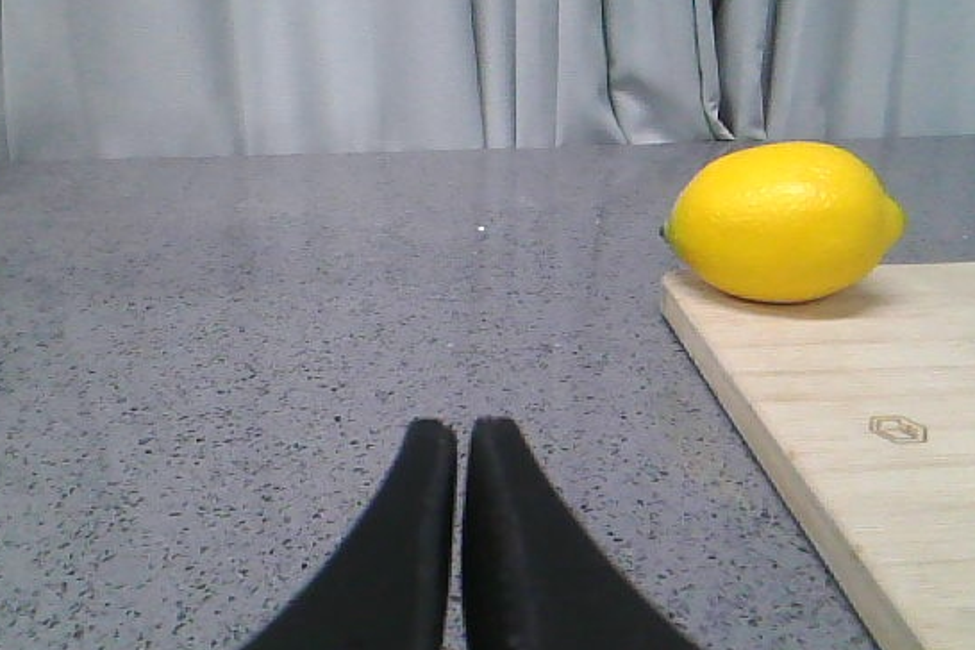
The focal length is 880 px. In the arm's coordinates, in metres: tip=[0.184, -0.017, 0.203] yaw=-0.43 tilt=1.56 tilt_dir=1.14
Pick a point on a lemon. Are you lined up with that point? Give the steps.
Lemon: pixel (784, 220)
Where the gripper would land if lowered straight down: below the picture
Gap right in the picture ≈ 0.128 m
Gap up in the picture ≈ 0.224 m
Picture right, in the arm's axes = (cos(yaw), sin(yaw)) = (cos(-0.43), sin(-0.43)) = (0.909, -0.417)
Picture up, in the arm's axes = (-sin(yaw), cos(yaw)) = (0.417, 0.909)
Move = gap right × picture right + gap up × picture up = 0.128 × (0.909, -0.417) + 0.224 × (0.417, 0.909) = (0.210, 0.150) m
Goal = tip + move = (0.184, -0.017) + (0.210, 0.150) = (0.394, 0.133) m
Distance to move = √(0.210² + 0.150²) = 0.258 m
Lined up (within 0.02 m)? 0.258 ≥ 0.02, so no
